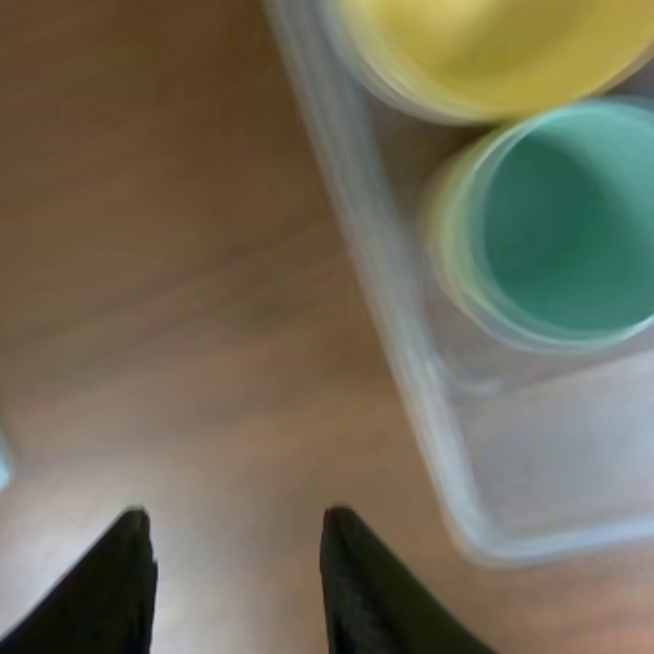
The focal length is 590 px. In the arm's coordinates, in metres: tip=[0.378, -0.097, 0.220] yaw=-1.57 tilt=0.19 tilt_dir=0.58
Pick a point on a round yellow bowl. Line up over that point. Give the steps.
Round yellow bowl: pixel (485, 60)
Going straight down, the gripper lands at: (288, 268)
Offset right in the picture ≈ 0.080 m
Offset up in the picture ≈ 0.096 m
Picture right, in the arm's axes = (cos(yaw), sin(yaw)) = (cos(-1.57), sin(-1.57)) = (0.001, -1.000)
Picture up, in the arm's axes = (-sin(yaw), cos(yaw)) = (1.000, 0.001)
Move = offset right × picture right + offset up × picture up = 0.080 × (0.001, -1.000) + 0.096 × (1.000, 0.001) = (0.096, -0.080) m
New position = tip + move = (0.378, -0.097) + (0.096, -0.080) = (0.474, -0.177) m
Length of the move = √(0.096² + (-0.080)²) = 0.125 m
Lined up already (within 0.02 m)? 0.125 ≥ 0.02, so no
